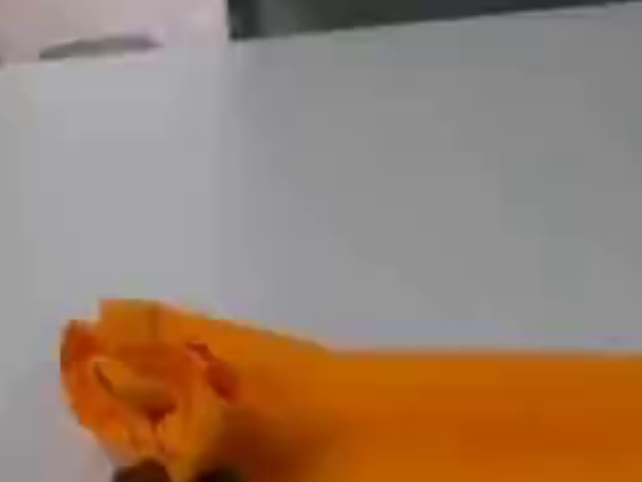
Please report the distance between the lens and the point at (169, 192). 402 mm.
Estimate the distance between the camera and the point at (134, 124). 482 mm.
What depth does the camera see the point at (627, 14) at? 596 mm.
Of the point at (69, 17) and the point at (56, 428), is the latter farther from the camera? No.
